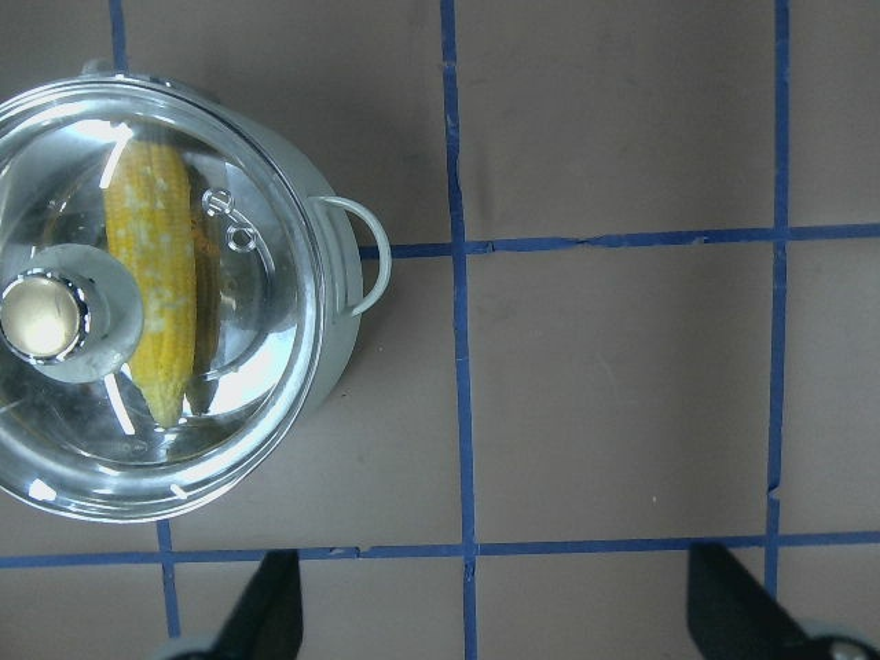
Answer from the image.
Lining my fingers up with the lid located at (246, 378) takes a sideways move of 14.8 cm to the left.
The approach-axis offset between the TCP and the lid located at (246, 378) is 28.1 cm.
